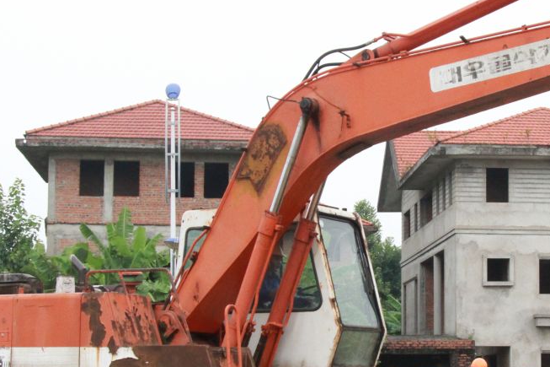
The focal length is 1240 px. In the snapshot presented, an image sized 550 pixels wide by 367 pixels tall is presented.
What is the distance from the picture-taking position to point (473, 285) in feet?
109

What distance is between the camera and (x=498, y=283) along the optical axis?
33115mm

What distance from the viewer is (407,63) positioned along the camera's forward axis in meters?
9.98

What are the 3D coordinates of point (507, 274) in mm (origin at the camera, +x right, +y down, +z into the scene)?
(6373, 2497, 33620)

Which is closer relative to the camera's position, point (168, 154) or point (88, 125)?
point (168, 154)

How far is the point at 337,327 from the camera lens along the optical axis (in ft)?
34.6

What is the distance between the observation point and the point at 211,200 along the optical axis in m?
35.3

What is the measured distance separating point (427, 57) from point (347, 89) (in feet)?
2.51

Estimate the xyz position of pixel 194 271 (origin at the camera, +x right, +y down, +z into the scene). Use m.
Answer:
(-0.69, 0.76, 10.78)

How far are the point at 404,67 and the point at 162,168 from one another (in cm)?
2488

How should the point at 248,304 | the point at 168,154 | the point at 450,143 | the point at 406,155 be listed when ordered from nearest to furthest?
the point at 248,304 → the point at 168,154 → the point at 450,143 → the point at 406,155

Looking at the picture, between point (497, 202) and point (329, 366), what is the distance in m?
24.0

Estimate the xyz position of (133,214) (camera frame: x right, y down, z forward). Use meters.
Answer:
(-3.85, 0.86, 34.45)

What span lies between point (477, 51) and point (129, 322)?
11.9 ft

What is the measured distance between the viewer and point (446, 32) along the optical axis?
995 cm

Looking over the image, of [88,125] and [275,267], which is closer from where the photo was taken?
[275,267]

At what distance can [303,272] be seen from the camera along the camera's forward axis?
10.7 meters

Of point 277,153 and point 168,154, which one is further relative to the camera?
point 168,154

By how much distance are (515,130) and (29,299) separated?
25.4 meters

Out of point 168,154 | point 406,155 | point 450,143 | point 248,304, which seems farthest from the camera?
point 406,155

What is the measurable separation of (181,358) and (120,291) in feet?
2.90

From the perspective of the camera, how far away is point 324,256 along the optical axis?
10723mm

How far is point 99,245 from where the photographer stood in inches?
1152
